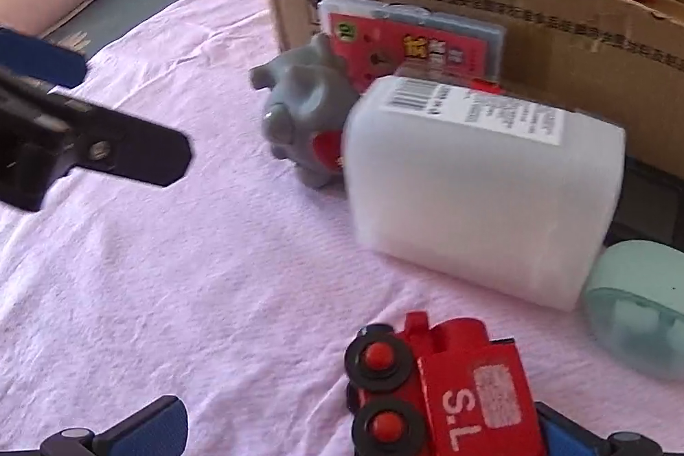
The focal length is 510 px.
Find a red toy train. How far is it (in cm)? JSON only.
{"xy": [441, 404], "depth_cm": 11.9}
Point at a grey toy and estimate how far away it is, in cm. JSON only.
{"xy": [311, 98], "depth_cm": 17.6}
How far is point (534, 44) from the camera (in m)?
0.189
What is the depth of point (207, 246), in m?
0.205
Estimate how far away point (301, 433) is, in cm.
15.5
